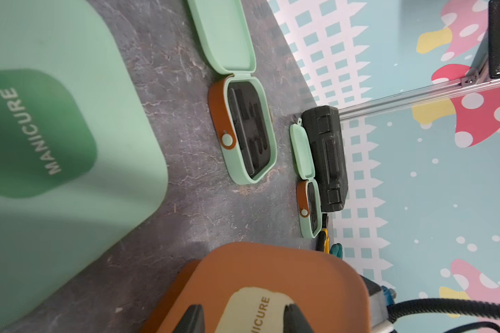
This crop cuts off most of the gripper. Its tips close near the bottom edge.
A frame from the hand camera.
Is the label @ (8, 118) within 4.4 centimeters of the gripper's line of approach? No.
how far ahead along the gripper direction is the label @ (8, 118) 1.9 centimeters.
